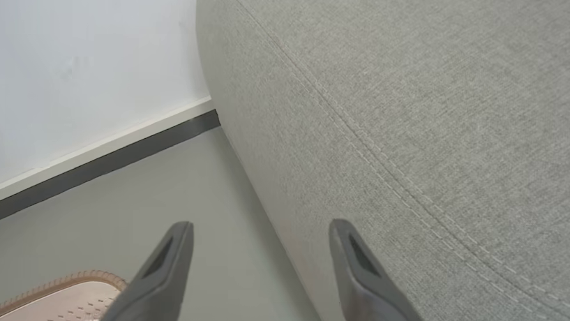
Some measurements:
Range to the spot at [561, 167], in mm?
~137 millimeters.
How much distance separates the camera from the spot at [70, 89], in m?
~0.524 meters.
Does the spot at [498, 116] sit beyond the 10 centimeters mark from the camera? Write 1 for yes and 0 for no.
1
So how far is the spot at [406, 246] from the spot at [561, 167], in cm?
~6.9 centimeters.
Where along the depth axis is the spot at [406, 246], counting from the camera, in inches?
~6.3 inches.
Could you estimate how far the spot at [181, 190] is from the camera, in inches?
~23.3 inches.
